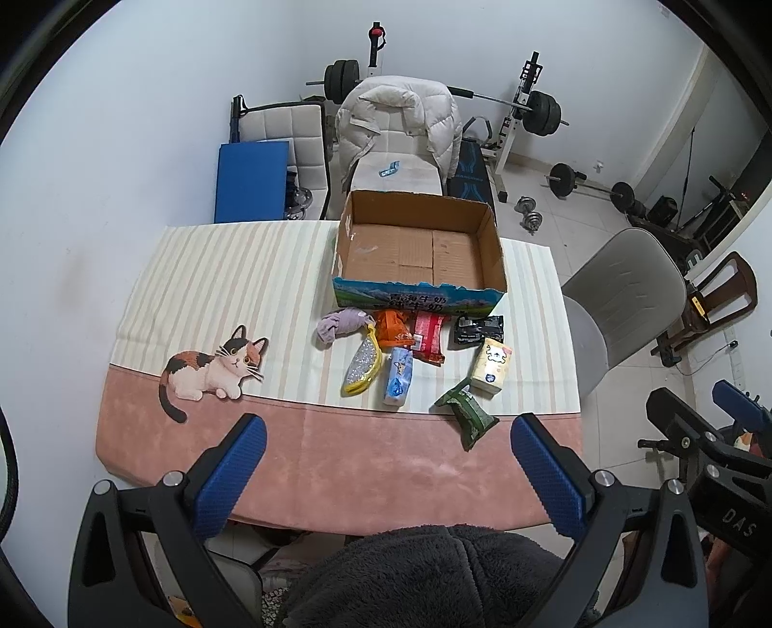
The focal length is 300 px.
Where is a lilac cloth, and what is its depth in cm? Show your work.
Pixel: (344, 321)
Edges: (317, 334), (365, 312)
Span in pixels = sqrt((365 - 317)^2 + (334 - 312)^2) = 53 px
Actual span ≈ 10.3 cm
Depth = focal length * actual span / span in pixels = 300 * 10.3 / 53 = 58.3 cm
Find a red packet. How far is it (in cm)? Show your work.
Pixel: (427, 323)
Edges: (426, 361), (433, 313)
Span in pixels = sqrt((433 - 426)^2 + (361 - 313)^2) = 49 px
Actual span ≈ 9.8 cm
Depth = focal length * actual span / span in pixels = 300 * 9.8 / 49 = 60.0 cm
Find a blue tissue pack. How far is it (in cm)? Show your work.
Pixel: (400, 374)
Edges: (395, 405), (404, 348)
Span in pixels = sqrt((404 - 395)^2 + (405 - 348)^2) = 58 px
Actual span ≈ 10.2 cm
Depth = focal length * actual span / span in pixels = 300 * 10.2 / 58 = 52.8 cm
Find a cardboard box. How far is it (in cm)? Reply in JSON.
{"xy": [408, 251], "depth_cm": 69.3}
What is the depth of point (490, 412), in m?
0.550
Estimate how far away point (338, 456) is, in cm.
49.9
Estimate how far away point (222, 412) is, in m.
0.514
